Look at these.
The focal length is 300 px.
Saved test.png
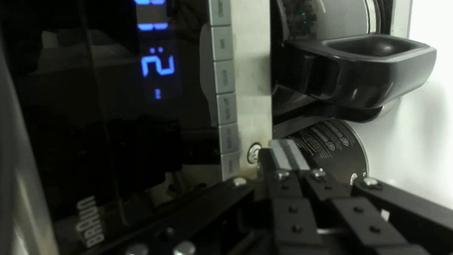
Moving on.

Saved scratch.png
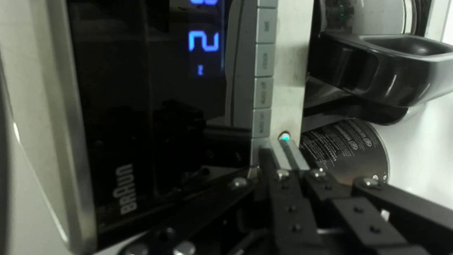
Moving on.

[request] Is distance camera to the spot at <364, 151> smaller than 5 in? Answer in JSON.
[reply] {"estimate": false}
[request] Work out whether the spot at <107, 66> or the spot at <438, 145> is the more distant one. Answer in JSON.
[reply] {"estimate": "spot at <438, 145>"}
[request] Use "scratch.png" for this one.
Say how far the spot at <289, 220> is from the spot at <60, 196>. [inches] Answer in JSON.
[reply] {"estimate_in": 3.6}
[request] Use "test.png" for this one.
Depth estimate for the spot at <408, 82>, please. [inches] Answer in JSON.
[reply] {"estimate_in": 8.0}
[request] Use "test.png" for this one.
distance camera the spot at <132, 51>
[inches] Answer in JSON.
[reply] {"estimate_in": 4.9}
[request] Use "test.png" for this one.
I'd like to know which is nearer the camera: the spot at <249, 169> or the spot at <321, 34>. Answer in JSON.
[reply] {"estimate": "spot at <249, 169>"}
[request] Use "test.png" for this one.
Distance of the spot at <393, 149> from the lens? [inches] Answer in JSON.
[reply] {"estimate_in": 14.2}
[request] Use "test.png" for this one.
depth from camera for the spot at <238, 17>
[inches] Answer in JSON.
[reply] {"estimate_in": 6.0}
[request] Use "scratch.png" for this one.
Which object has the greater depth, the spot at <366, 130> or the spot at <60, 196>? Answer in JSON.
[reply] {"estimate": "spot at <366, 130>"}
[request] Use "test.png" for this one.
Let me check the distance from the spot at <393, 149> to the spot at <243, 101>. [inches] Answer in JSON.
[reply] {"estimate_in": 10.7}
